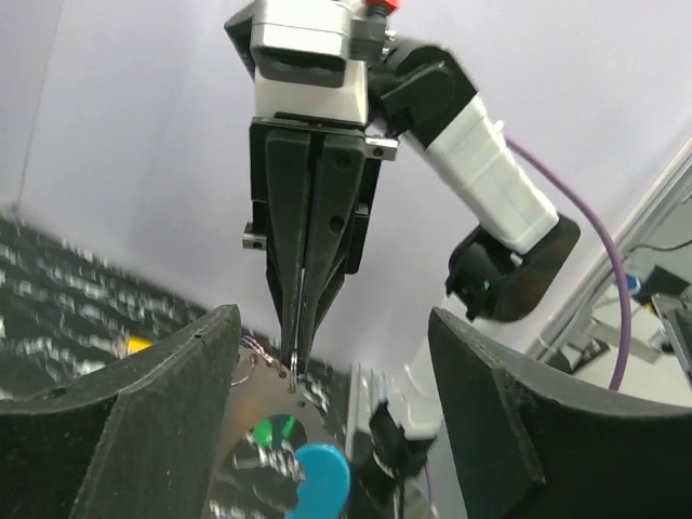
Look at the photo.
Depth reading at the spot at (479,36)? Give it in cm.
65.2 centimetres

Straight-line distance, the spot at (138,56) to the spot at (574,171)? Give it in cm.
76.6 centimetres

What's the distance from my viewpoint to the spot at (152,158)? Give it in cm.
76.6 centimetres

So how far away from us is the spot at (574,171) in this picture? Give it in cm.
72.1 centimetres

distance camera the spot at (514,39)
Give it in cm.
65.2 centimetres

